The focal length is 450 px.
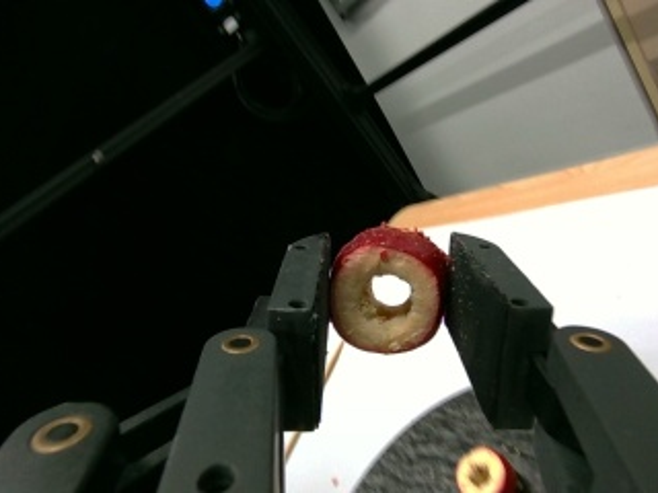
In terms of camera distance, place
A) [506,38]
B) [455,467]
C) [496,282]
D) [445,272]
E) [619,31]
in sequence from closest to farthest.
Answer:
[496,282] → [445,272] → [455,467] → [619,31] → [506,38]

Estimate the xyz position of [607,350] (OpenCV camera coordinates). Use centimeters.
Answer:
(4.2, 1.6, 6.5)

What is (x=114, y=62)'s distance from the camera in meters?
1.241

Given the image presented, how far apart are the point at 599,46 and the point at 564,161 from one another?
0.390 meters

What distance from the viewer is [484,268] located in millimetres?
86

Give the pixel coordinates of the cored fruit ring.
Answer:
[389, 290]

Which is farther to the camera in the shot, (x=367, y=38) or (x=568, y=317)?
(x=367, y=38)

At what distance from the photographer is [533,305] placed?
2.84 inches

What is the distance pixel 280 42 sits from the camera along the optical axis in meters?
1.433

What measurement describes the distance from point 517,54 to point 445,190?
0.636 meters

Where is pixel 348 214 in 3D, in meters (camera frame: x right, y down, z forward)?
(0.076, -0.118, 1.659)

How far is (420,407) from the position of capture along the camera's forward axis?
1.034ft

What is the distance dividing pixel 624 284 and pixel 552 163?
56.26 inches

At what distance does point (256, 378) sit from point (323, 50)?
1574 mm

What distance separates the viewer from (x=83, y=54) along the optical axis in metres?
1.199

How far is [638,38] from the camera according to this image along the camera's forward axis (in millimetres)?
1201

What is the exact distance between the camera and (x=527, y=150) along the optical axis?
1.557 metres

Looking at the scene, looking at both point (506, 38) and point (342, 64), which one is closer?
point (506, 38)
